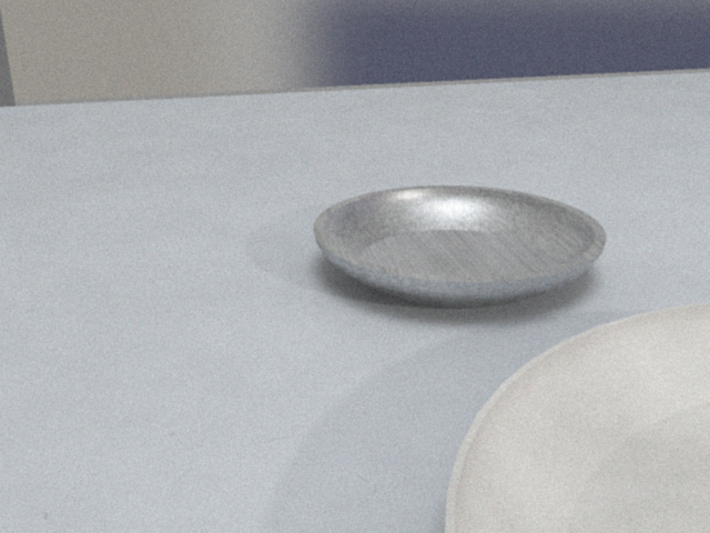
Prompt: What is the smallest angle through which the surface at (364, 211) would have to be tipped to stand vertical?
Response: 35 deg

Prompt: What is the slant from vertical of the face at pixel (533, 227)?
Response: 50 deg

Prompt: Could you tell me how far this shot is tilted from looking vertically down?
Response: 68 deg

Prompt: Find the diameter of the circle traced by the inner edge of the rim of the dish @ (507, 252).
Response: 117 mm

